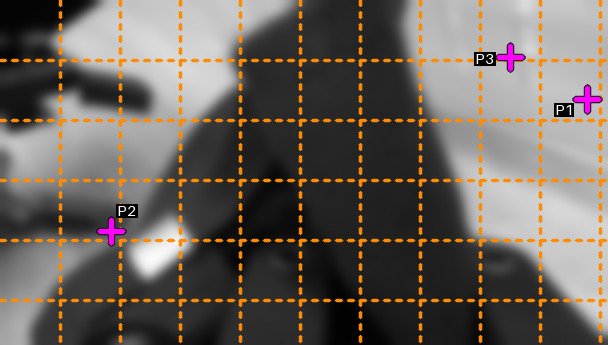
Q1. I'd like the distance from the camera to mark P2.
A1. 30.9 centimetres.

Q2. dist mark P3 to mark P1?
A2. 3.9 centimetres.

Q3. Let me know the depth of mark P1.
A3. 21.7 centimetres.

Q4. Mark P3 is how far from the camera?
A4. 23.3 centimetres.

